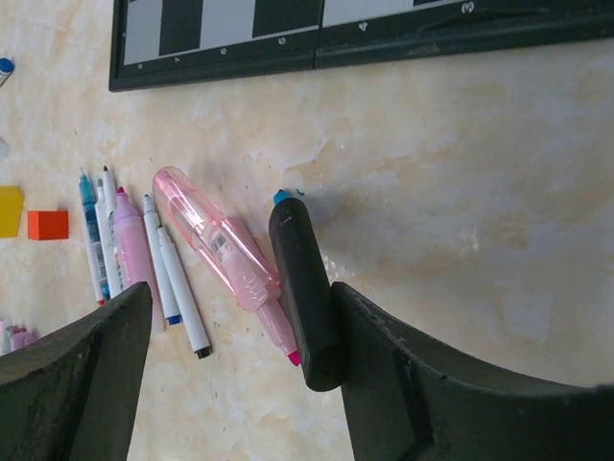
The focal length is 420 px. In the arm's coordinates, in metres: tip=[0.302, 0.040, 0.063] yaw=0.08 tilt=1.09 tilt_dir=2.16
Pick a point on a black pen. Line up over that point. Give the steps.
Black pen: pixel (304, 288)
Spot straight below the gripper: (322, 280)
Error right in the picture ~ 0.021 m, after correcting for the viewing angle (in raw pixels, the point is left of the landing spot)
Error up in the picture ~ 0.001 m
Picture right, in the arm's axes = (cos(yaw), sin(yaw)) = (cos(0.08), sin(0.08)) = (0.997, 0.080)
Picture up, in the arm's axes = (-sin(yaw), cos(yaw)) = (-0.080, 0.997)
Move = error right * picture right + error up * picture up = 0.021 * (0.997, 0.080) + 0.001 * (-0.080, 0.997) = (0.021, 0.003) m
New position = tip + move = (0.302, 0.040) + (0.021, 0.003) = (0.323, 0.043) m
Length of the move = sqrt(0.021**2 + 0.003**2) = 0.021 m
Already lined up (within 0.02 m)? 0.021 >= 0.02, so no
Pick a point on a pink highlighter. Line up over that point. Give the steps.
Pink highlighter: pixel (224, 245)
Spot straight below the gripper: (322, 280)
Error right in the picture ~ -0.047 m
Error up in the picture ~ 0.015 m
Picture right, in the arm's axes = (cos(yaw), sin(yaw)) = (cos(0.08), sin(0.08)) = (0.997, 0.080)
Picture up, in the arm's axes = (-sin(yaw), cos(yaw)) = (-0.080, 0.997)
Move = error right * picture right + error up * picture up = -0.047 * (0.997, 0.080) + 0.015 * (-0.080, 0.997) = (-0.048, 0.011) m
New position = tip + move = (0.302, 0.040) + (-0.048, 0.011) = (0.254, 0.051) m
Length of the move = sqrt((-0.048)**2 + 0.011**2) = 0.049 m
Already lined up (within 0.02 m)? 0.049 >= 0.02, so no
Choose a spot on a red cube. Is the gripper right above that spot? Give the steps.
Red cube: pixel (47, 225)
Spot straight below the gripper: (322, 280)
Error right in the picture ~ -0.257 m
Error up in the picture ~ 0.029 m
Picture right, in the arm's axes = (cos(yaw), sin(yaw)) = (cos(0.08), sin(0.08)) = (0.997, 0.080)
Picture up, in the arm's axes = (-sin(yaw), cos(yaw)) = (-0.080, 0.997)
Move = error right * picture right + error up * picture up = -0.257 * (0.997, 0.080) + 0.029 * (-0.080, 0.997) = (-0.259, 0.008) m
New position = tip + move = (0.302, 0.040) + (-0.259, 0.008) = (0.043, 0.048) m
Length of the move = sqrt((-0.259)**2 + 0.008**2) = 0.259 m
Lined up (within 0.02 m)? 0.259 >= 0.02, so no
